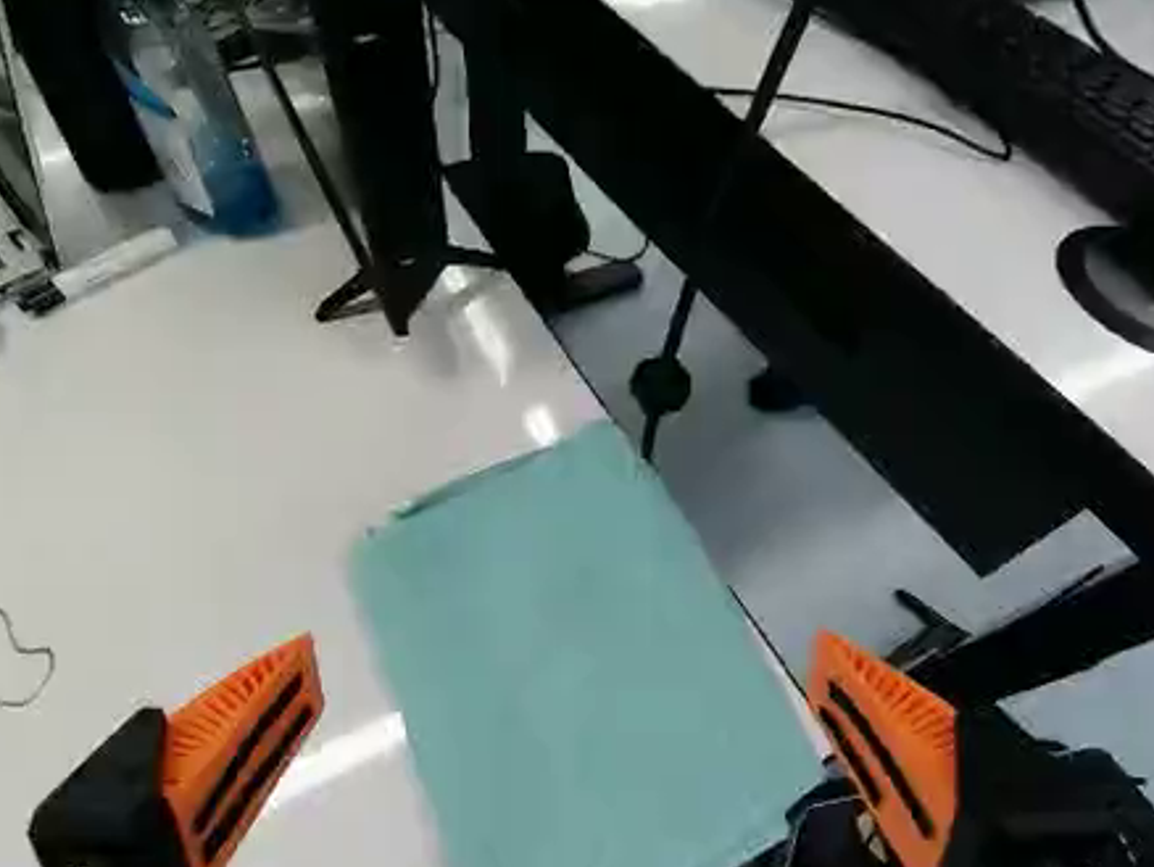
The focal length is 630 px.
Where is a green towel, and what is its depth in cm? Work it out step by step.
Location: (612, 744)
Opposite edges: (421, 773), (733, 603)
Span in pixels = sqrt((733 - 421)^2 + (773 - 603)^2) = 355 px
True span ≈ 19.1 cm
Distance = focal length * true span / span in pixels = 630 * 19.1 / 355 = 33.9 cm
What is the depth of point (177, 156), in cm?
45.7
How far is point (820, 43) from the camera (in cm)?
38.9
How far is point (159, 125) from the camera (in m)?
0.44
